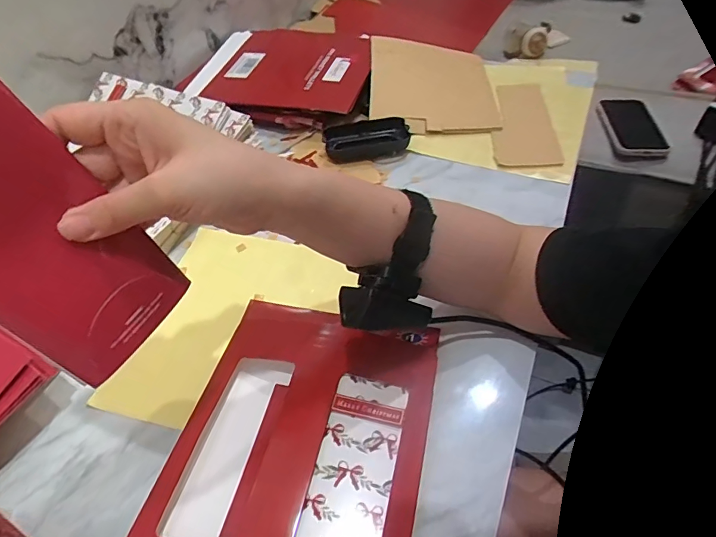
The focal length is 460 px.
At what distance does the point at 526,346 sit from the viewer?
0.415 meters

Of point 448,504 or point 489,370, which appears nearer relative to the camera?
point 448,504

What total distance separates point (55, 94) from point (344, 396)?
0.510m

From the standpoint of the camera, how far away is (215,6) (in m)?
0.761

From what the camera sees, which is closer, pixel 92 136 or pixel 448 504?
pixel 92 136

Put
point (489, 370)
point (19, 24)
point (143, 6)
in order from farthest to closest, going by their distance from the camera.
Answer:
point (143, 6), point (19, 24), point (489, 370)

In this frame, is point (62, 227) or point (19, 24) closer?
point (62, 227)

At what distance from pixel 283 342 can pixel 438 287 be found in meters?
0.149

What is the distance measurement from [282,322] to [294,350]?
0.094 ft

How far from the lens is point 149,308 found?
0.280 metres

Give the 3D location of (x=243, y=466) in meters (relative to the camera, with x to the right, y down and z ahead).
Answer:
(-0.093, 0.160, 0.371)

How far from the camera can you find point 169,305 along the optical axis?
0.290 metres

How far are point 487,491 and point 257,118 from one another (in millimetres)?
541

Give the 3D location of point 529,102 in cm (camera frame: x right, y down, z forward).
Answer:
(26.4, -25.5, 70.5)

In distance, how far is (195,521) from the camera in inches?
13.32

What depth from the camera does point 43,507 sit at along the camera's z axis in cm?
36.3

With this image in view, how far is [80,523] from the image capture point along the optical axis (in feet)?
1.163

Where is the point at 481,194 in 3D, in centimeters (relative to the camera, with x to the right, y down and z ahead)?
(14.9, -8.9, 55.1)

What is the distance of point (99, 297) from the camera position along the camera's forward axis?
26.4 cm

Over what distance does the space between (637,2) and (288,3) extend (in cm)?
104.8

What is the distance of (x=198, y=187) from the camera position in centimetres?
24.0

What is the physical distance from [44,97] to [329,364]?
475mm

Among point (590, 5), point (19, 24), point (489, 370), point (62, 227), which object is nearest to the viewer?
point (62, 227)
